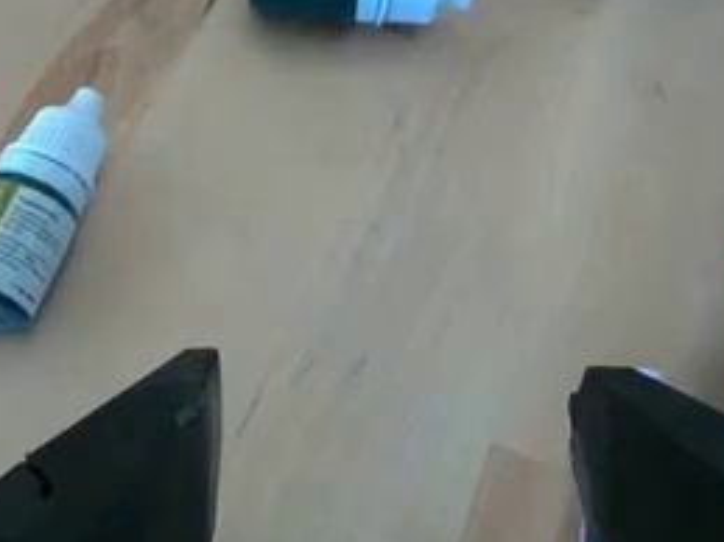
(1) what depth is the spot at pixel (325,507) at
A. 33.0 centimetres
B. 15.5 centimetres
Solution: B.
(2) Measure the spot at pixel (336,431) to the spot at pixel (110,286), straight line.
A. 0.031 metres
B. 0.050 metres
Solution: B.
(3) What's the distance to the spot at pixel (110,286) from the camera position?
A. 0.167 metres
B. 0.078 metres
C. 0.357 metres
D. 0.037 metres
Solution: A.
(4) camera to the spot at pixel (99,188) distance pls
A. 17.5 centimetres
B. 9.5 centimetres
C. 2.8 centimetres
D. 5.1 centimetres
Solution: A.
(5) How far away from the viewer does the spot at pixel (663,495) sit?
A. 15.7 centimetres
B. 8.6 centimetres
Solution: B.
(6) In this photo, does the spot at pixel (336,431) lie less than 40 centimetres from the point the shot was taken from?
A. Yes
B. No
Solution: A.
